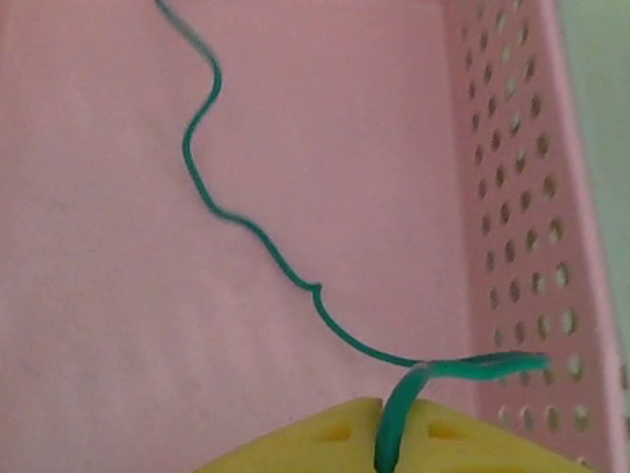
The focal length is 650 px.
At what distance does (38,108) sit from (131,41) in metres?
0.046

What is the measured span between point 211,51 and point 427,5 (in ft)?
0.340

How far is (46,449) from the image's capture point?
230 millimetres

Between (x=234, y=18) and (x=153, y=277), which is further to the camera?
(x=234, y=18)

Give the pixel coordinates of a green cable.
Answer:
(318, 290)

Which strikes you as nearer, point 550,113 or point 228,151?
point 550,113

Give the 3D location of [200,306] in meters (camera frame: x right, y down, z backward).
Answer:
(-0.042, 0.026, -0.248)

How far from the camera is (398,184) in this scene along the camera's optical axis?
0.271 metres

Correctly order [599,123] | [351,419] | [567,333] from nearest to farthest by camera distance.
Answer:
[351,419]
[567,333]
[599,123]

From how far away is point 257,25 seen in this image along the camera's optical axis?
0.282 metres

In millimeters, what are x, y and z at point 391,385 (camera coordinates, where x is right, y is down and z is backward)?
(30, 57, -249)

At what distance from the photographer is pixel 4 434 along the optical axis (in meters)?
0.230

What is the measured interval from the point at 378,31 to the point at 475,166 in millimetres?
79

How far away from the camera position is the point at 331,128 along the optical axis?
273mm

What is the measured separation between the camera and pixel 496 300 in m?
0.247

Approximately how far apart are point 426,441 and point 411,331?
7.04 inches

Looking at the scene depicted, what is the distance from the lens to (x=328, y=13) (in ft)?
0.945

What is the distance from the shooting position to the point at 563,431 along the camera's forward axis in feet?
0.644
